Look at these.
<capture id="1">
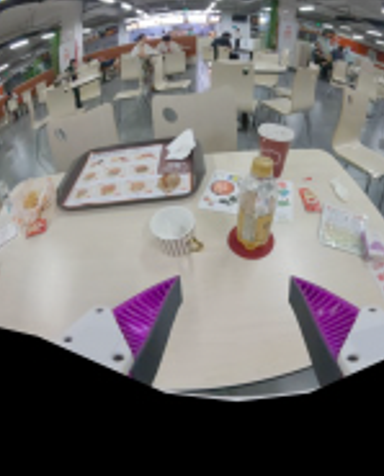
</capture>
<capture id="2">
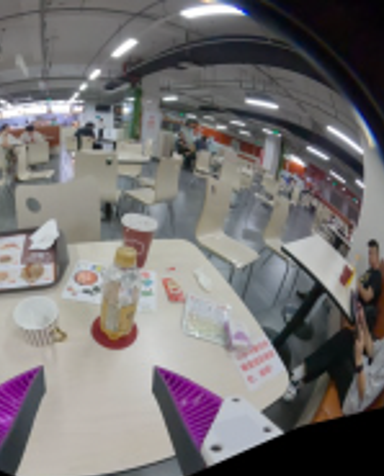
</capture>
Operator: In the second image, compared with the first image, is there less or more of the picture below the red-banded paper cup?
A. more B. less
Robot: B
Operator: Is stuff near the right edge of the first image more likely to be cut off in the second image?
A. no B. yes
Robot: A
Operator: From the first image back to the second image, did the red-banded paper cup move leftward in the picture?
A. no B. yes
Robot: B
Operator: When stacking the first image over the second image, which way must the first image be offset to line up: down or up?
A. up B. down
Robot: B
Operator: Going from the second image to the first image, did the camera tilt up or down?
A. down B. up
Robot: A
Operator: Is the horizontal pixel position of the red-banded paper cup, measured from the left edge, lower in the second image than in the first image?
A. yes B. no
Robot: A
